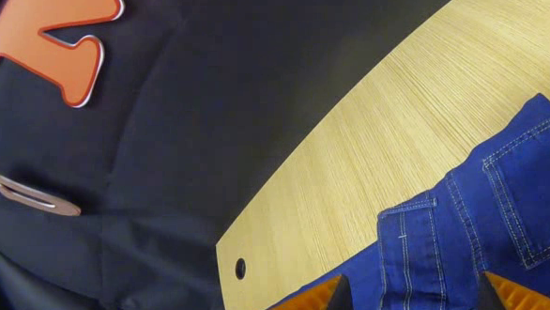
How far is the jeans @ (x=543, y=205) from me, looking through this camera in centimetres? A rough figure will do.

15

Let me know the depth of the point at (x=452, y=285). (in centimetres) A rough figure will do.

19

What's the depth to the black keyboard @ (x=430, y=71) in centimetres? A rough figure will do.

Not visible

